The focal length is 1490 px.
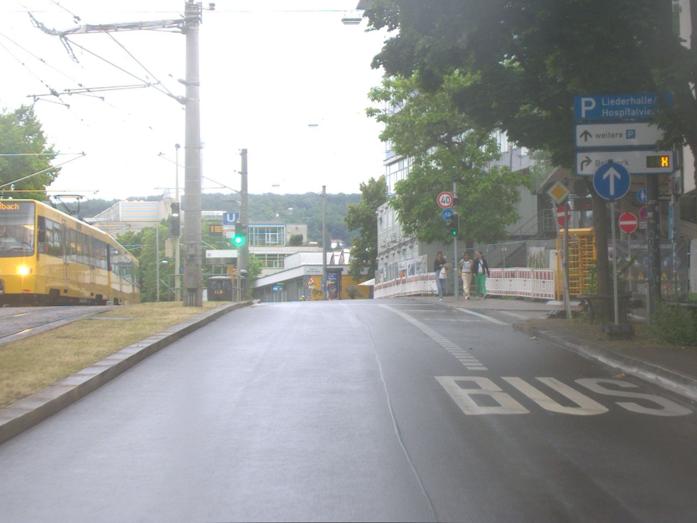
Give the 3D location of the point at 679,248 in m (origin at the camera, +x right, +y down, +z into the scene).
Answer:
(9.62, -0.38, 43.47)

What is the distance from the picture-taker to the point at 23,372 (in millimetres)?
14880

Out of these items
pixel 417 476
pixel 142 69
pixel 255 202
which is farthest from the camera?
pixel 255 202

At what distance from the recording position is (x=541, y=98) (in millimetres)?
30176

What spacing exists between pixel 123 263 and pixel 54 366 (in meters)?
51.6

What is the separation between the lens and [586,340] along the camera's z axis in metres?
23.1

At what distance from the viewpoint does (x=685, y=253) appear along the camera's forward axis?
1705 inches

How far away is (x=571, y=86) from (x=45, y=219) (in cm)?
3369

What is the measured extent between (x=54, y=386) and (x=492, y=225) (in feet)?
180

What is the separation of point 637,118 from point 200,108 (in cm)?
1137

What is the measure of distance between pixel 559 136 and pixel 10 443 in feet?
65.2

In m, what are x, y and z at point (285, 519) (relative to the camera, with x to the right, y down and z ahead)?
(-0.34, 1.37, 7.96)

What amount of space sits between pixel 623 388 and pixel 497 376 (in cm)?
163

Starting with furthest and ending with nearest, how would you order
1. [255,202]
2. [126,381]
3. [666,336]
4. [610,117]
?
[255,202] → [610,117] → [666,336] → [126,381]

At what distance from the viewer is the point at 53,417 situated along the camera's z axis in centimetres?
1237

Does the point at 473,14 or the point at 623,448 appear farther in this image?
the point at 473,14

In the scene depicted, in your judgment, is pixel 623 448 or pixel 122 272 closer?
pixel 623 448

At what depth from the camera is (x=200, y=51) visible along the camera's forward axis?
1485 inches

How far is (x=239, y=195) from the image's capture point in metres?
65.2

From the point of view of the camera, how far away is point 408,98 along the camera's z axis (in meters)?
70.0

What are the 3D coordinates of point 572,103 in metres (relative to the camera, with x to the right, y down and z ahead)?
(4.79, -3.35, 32.02)

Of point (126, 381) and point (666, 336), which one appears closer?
point (126, 381)

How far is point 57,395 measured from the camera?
42.8 feet
